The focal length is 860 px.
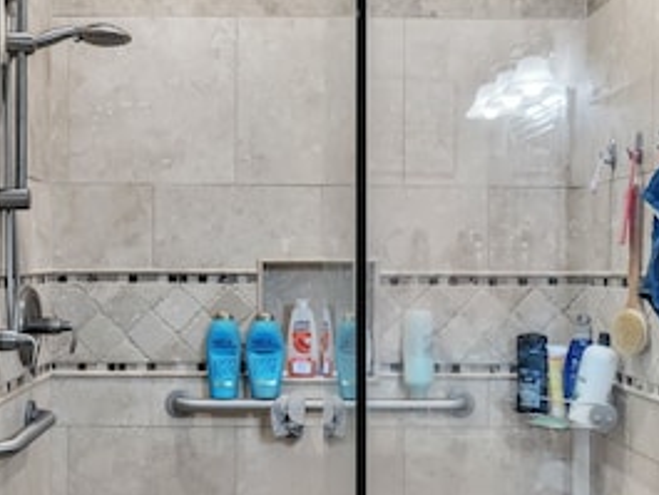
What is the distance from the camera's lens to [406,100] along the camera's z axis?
72.2 inches

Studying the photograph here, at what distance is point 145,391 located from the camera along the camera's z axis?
2350mm

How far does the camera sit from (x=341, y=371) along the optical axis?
170cm

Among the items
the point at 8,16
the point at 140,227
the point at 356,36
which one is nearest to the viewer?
the point at 356,36

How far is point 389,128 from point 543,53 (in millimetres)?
381

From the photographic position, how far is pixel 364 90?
152 centimetres

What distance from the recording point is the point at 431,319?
1.84 meters

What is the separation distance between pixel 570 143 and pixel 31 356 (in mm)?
1238

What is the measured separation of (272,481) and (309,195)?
81 cm

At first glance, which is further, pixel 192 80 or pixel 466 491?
pixel 192 80

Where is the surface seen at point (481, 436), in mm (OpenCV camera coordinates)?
(317, 401, 1818)

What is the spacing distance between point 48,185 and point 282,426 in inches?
36.5

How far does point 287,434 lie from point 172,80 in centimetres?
103

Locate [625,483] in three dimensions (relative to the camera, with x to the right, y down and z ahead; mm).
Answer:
(593, 480, 1758)

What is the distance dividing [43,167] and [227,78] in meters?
0.56

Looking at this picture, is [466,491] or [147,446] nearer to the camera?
[466,491]

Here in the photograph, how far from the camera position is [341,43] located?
1.71 meters

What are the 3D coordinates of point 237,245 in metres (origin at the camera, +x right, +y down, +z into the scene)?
(-0.26, -0.01, 2.39)

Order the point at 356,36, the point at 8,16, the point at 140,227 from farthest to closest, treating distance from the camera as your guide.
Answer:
1. the point at 140,227
2. the point at 8,16
3. the point at 356,36

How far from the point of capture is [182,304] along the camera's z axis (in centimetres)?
238

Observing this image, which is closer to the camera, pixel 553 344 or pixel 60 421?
pixel 553 344

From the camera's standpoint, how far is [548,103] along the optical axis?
1.88 m

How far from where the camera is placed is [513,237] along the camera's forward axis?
6.14ft
